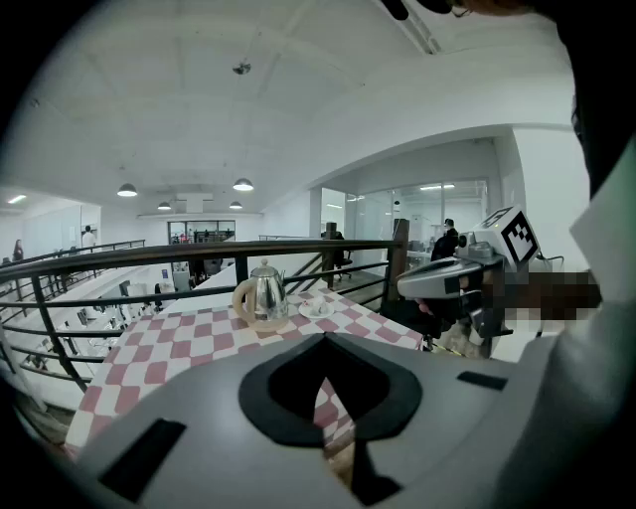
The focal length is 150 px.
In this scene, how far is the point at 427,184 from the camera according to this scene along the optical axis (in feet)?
9.127

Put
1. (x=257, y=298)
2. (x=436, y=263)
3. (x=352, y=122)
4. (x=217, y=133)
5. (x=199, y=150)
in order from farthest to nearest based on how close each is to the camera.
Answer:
(x=199, y=150) → (x=217, y=133) → (x=352, y=122) → (x=257, y=298) → (x=436, y=263)

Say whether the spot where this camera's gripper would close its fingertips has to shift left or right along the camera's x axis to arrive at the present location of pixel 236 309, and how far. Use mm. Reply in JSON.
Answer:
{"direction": "left", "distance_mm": 257}

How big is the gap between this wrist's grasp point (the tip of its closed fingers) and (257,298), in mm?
412

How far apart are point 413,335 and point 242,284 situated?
23.28 inches

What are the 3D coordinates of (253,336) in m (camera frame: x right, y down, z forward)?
(-0.216, 0.260, 0.436)

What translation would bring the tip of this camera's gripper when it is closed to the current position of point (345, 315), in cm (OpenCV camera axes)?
(9.8, 19.0, 48.7)

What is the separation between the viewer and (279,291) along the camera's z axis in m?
0.509

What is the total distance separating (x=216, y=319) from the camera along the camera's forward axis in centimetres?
49.6

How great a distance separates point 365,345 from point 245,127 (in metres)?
3.771

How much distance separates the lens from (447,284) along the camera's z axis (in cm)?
14.1

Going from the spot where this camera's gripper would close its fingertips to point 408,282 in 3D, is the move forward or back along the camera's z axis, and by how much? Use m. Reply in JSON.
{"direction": "forward", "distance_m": 0.057}

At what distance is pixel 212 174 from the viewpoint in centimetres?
378.2

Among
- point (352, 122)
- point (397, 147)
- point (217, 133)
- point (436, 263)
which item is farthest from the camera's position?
point (217, 133)

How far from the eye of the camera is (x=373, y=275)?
3751 millimetres

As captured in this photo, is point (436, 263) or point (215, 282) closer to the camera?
point (436, 263)

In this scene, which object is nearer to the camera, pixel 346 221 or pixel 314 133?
pixel 314 133

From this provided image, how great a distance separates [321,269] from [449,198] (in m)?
3.271

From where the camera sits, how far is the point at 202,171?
3.516 metres

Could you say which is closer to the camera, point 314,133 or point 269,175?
point 314,133

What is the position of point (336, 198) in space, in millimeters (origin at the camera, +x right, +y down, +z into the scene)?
(508, -1811, 4411)

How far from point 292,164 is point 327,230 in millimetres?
1951

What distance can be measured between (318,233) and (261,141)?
2533 millimetres

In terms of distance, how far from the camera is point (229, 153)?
2993 mm

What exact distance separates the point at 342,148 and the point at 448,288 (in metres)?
2.594

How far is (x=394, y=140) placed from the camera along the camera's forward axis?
1.412 metres

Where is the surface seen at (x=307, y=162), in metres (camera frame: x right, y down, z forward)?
(-0.255, -1.974, 2.816)
